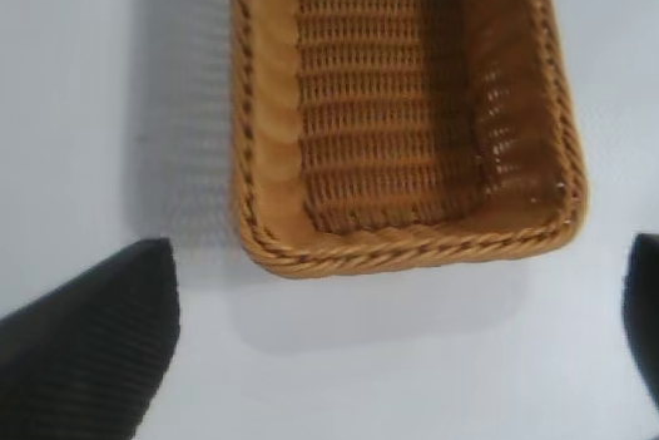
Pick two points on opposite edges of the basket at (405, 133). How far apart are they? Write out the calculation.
True size ≈ 18.3 cm
Opposite edges: (234, 71), (561, 66)
Size in pixels = sqrt((561 - 234)^2 + (71 - 66)^2) = 327 px
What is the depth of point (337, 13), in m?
0.45
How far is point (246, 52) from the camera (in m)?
0.35
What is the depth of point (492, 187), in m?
0.42
